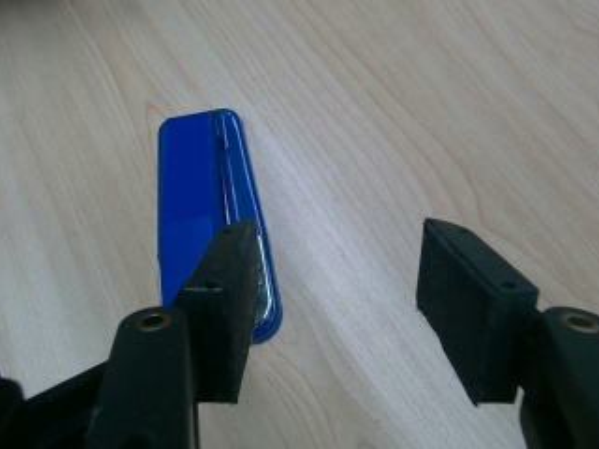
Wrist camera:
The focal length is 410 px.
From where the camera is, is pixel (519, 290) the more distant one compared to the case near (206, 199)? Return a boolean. False
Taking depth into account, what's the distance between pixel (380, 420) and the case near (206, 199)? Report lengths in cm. Roughly 12.6 centimeters
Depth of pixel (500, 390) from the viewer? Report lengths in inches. Roughly 2.9 inches
